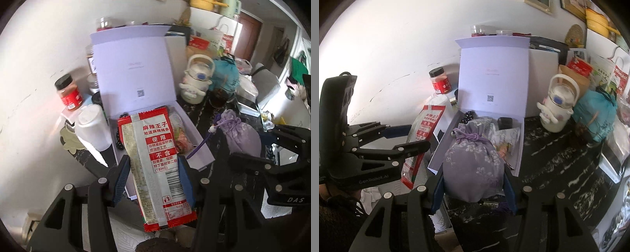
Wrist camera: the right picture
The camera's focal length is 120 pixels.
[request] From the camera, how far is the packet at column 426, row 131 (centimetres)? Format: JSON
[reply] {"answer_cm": 16.7}
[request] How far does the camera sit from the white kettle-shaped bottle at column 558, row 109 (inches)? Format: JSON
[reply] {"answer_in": 10.7}
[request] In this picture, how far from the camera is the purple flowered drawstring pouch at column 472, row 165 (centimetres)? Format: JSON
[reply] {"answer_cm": 9.2}
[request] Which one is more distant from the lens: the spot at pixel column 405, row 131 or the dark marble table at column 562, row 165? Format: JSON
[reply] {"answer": "dark marble table at column 562, row 165"}
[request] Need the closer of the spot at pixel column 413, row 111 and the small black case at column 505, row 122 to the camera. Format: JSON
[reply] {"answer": "small black case at column 505, row 122"}
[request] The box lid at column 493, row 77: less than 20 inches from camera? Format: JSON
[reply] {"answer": true}
